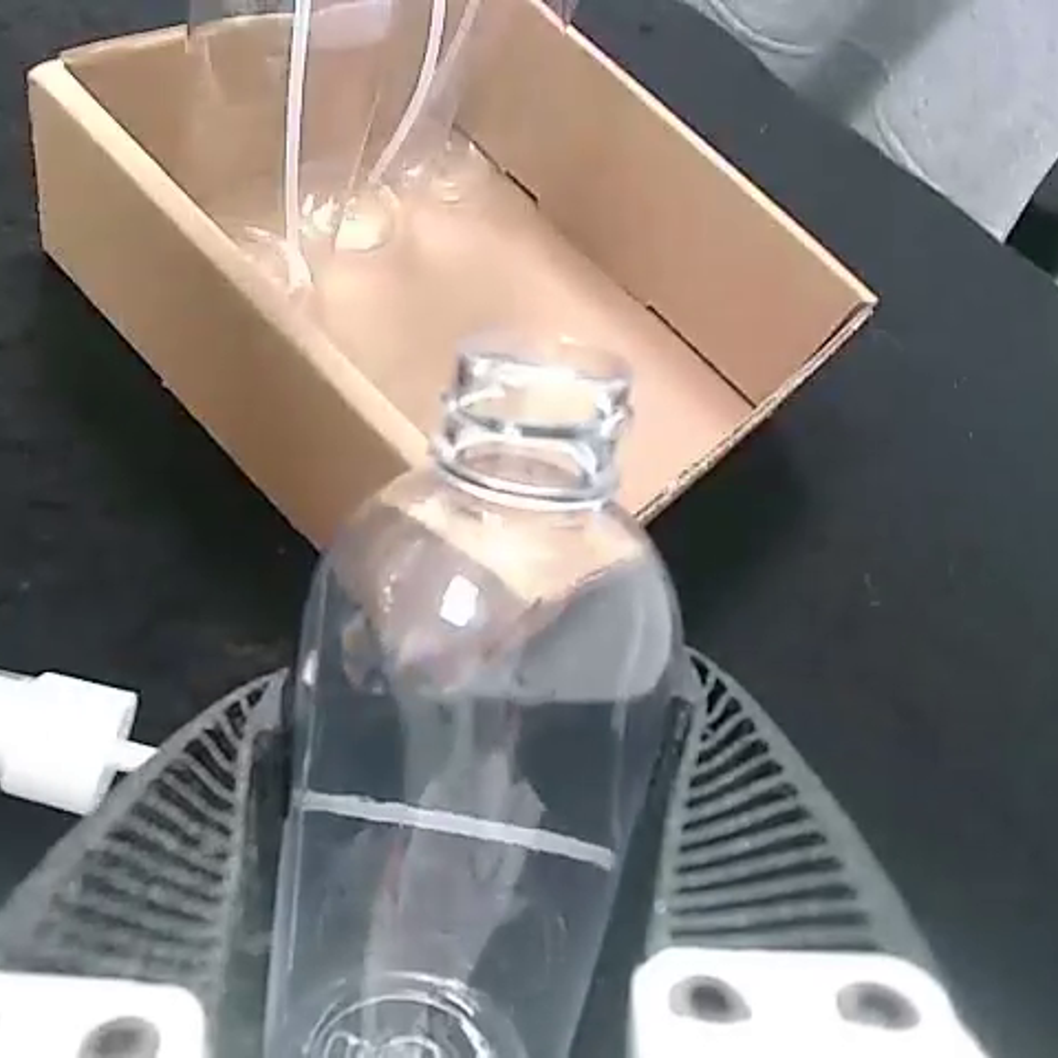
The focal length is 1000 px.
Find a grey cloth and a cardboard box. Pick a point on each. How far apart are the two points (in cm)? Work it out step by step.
Grey cloth: at (970, 89), depth ≈ 51.5 cm
Cardboard box: at (609, 230), depth ≈ 29.7 cm
Offset in the image plane ≈ 25.7 cm
Depth offset = 51.5 − 29.7 = 21.8 cm
Total distance = √(offset in the image plane² + depth offset²) = √(25.7² + 21.8²) = 33.7 cm
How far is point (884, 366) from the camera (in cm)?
32.1
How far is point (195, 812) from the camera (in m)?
0.099
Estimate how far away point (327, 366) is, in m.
0.187
